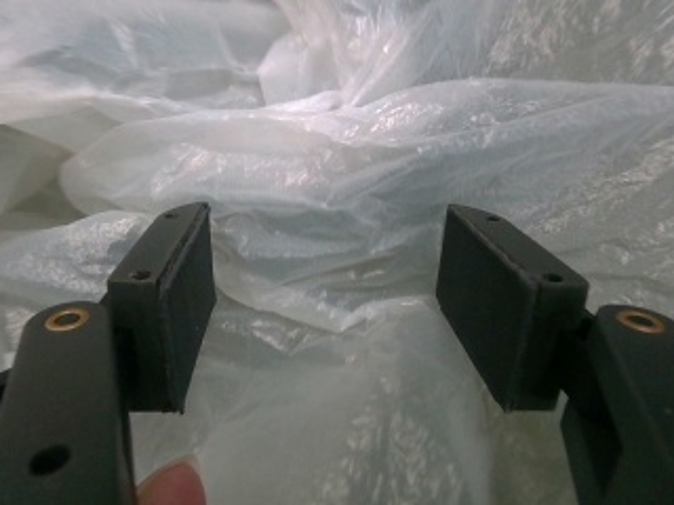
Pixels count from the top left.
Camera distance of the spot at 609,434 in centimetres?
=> 7.2 cm
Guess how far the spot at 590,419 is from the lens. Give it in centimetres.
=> 7.5 cm
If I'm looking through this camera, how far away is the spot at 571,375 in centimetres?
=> 8.1 cm
